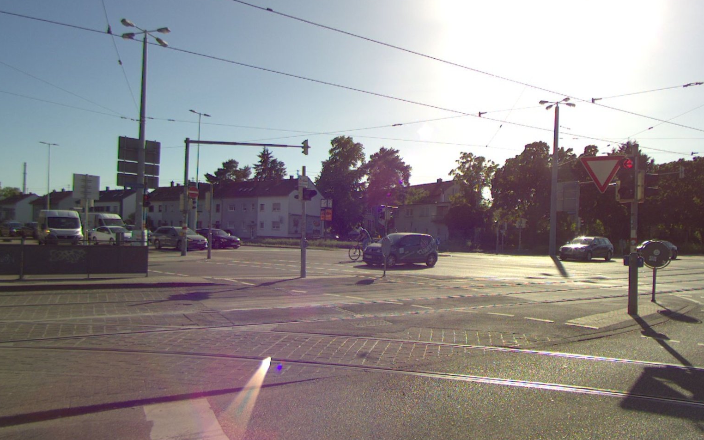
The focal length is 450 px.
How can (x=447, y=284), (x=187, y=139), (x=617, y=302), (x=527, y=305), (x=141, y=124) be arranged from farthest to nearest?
(x=141, y=124)
(x=187, y=139)
(x=447, y=284)
(x=617, y=302)
(x=527, y=305)

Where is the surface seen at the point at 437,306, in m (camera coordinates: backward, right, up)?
(-9.45, 1.80, -1.73)

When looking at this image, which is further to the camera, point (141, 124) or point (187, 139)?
point (141, 124)

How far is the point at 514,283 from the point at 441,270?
3.99 metres

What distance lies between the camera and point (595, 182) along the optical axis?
9.26 metres

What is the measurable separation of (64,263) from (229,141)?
48.6 ft

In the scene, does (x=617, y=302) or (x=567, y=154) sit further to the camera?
(x=567, y=154)

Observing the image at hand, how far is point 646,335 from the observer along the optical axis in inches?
279

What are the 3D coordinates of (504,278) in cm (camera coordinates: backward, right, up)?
(-1556, 528, -193)

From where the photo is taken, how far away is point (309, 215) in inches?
2890

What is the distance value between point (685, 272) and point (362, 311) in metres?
17.8

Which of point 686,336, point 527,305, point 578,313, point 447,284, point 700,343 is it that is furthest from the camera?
point 447,284

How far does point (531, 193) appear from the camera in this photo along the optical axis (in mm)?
59714

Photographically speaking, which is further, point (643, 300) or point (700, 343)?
point (643, 300)

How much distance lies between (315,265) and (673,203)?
61831mm

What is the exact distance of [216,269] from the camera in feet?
52.5

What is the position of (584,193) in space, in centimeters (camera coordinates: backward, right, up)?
(-5169, 2670, 295)

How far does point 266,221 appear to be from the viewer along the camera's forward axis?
235 feet

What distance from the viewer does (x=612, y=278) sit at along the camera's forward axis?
1638 centimetres

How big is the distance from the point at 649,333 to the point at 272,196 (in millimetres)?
66335

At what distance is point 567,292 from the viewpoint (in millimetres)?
12111

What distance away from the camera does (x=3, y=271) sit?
1131cm

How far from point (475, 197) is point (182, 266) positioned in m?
52.3
